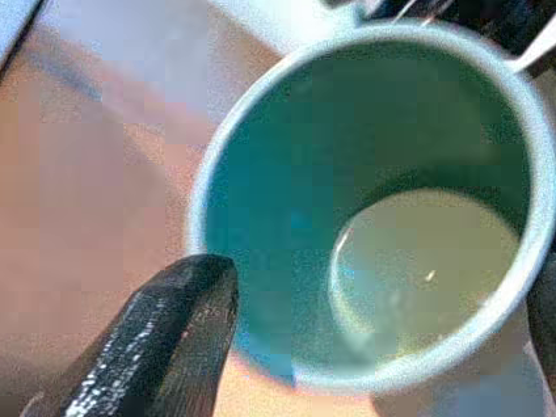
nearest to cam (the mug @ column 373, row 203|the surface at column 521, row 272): the surface at column 521, row 272
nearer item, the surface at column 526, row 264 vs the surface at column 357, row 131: the surface at column 526, row 264
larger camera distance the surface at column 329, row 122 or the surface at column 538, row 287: the surface at column 329, row 122
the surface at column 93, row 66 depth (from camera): 0.240m
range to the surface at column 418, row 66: 0.120m
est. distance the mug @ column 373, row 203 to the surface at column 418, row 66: 0.056m
